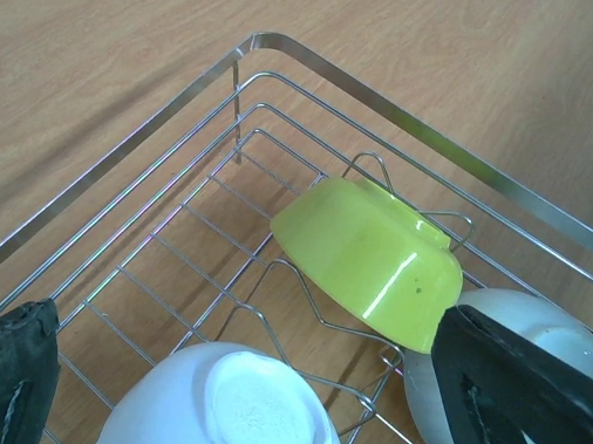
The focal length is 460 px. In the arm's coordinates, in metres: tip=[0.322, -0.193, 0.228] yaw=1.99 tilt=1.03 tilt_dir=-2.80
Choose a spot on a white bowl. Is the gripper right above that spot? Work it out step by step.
White bowl: pixel (224, 405)
Where the gripper would land: (216, 391)
Gap right in the image ≈ 0.003 m
Gap up in the image ≈ -0.005 m
Image right, in the arm's axes = (cos(yaw), sin(yaw)) = (cos(1.99), sin(1.99)) = (-0.407, 0.913)
Image up, in the arm's axes = (-sin(yaw), cos(yaw)) = (-0.913, -0.407)
Move = gap right × image right + gap up × image up = 0.003 × (-0.407, 0.913) + (-0.005) × (-0.913, -0.407) = (0.003, 0.005) m
Target = tip + move = (0.322, -0.193) + (0.003, 0.005) = (0.325, -0.188) m
Length of the move = √(0.003² + 0.005²) = 0.006 m
Lined up (within 0.02 m)? 0.006 < 0.02, so yes
